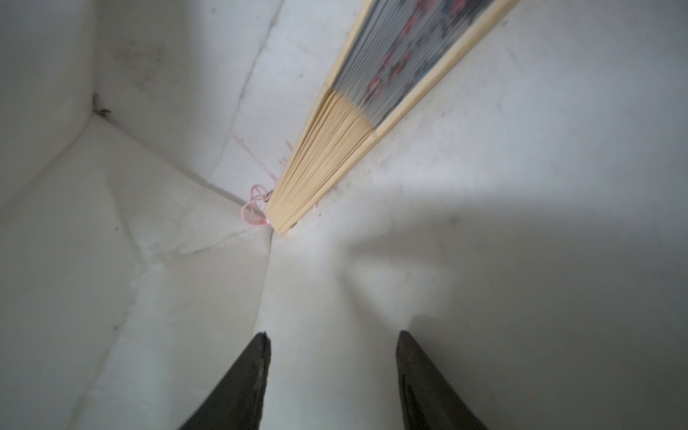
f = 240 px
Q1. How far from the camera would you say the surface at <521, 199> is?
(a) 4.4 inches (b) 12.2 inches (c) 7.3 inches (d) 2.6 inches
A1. (d) 2.6 inches

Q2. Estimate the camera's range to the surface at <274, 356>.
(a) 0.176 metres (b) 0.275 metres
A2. (a) 0.176 metres

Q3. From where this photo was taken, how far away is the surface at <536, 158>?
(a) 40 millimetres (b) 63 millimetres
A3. (b) 63 millimetres

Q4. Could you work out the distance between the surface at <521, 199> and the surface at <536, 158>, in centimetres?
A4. 1.1 centimetres.

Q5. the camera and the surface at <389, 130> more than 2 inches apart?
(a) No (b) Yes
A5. (b) Yes

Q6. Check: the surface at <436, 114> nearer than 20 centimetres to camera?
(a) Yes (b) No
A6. (a) Yes

